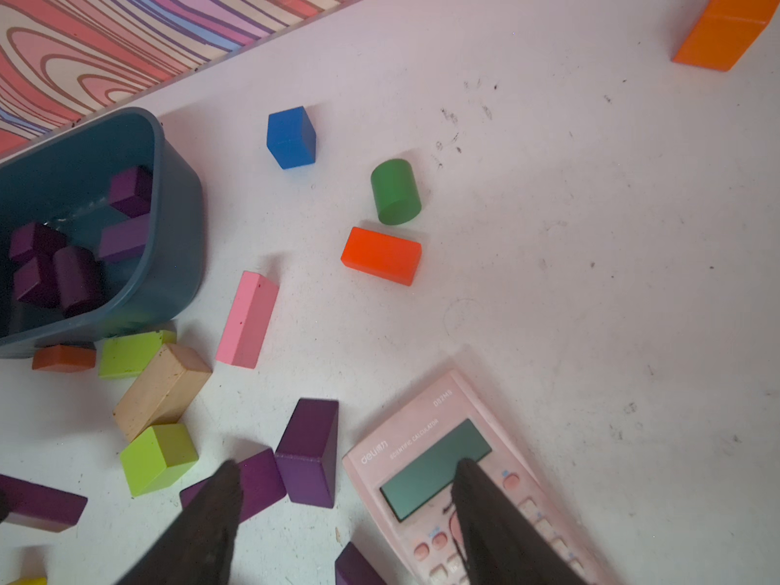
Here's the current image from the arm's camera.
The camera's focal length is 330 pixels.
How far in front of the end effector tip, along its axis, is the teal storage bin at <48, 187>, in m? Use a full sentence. Depth-wise, along the approach, the teal storage bin at <48, 187> lies in front of the fingers by 0.263 metres.
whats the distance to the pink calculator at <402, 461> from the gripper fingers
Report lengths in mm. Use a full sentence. The pink calculator at <402, 461> lies roughly 99 millimetres from the fingertips.
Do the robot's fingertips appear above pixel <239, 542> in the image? Yes.
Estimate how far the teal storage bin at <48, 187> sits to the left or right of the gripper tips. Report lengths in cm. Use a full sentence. To line the gripper up with the teal storage bin at <48, 187>, it needs to move 29.3 centimetres left.
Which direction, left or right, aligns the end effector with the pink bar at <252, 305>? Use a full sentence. Relative to the end effector, the pink bar at <252, 305> falls on the left.
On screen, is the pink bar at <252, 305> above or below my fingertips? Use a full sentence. In the photo, the pink bar at <252, 305> is above the fingertips.
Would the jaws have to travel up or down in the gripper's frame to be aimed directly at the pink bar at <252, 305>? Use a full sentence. To aim directly at the pink bar at <252, 305>, the end effector must shift, in its own frame, down.
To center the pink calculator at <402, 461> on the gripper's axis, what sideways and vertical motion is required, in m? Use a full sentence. The sideways and vertical offset from the gripper's axis to the pink calculator at <402, 461> is 0.030 metres right and 0.072 metres down.
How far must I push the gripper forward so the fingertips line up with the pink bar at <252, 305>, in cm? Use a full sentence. The forward offset of the pink bar at <252, 305> from the gripper's fingertips along the gripper's pointing direction is 13.7 centimetres.
